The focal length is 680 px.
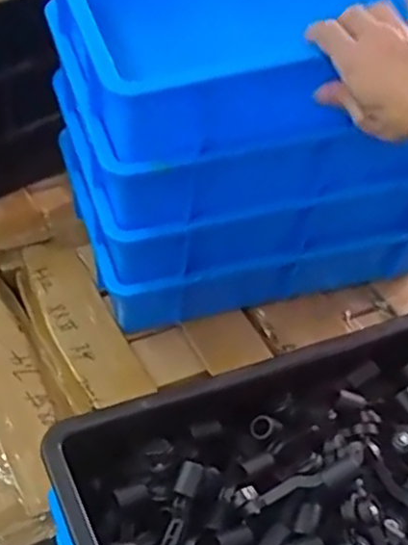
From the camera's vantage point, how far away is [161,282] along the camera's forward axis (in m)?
0.732

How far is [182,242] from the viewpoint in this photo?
0.700 metres

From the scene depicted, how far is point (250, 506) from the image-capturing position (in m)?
0.446

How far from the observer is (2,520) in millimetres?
624

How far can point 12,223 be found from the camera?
89.9cm

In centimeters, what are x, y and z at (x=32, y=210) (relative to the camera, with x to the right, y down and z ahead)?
(-23.0, -8.1, 91.7)

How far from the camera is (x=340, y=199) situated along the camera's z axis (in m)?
0.739

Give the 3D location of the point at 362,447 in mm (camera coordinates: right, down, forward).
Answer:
(108, 122, 481)

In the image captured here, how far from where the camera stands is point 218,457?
0.478 meters

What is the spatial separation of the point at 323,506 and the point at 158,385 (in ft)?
1.069

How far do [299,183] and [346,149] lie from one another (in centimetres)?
5.1

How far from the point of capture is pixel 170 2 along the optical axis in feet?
2.536

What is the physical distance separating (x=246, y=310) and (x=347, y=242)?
0.136m

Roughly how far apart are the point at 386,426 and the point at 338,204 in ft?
0.965

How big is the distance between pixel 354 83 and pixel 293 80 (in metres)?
0.078

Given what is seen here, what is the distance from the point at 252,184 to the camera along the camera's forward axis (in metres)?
0.683

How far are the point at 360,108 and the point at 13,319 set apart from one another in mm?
433

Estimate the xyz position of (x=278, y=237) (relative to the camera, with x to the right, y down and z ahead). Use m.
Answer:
(0.074, -0.032, 0.759)
